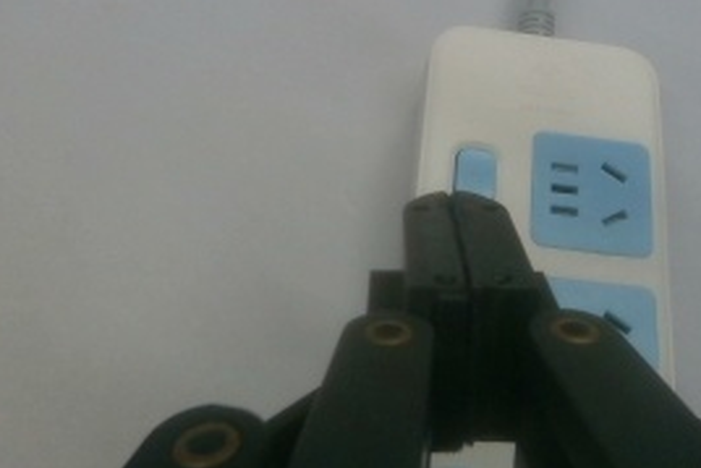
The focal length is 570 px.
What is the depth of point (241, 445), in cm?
5.7
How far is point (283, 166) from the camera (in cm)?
18.6
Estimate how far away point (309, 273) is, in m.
0.176
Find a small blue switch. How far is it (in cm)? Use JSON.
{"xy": [474, 173], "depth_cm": 15.8}
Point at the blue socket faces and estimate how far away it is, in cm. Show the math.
Location: (589, 194)
Edges: (532, 194), (649, 194)
Apparent size = 649 - 532 = 117 px
True size: about 3.4 cm
Distance from the camera = focal length * true size / apparent size = 570 * 3.4 / 117 = 16.6 cm
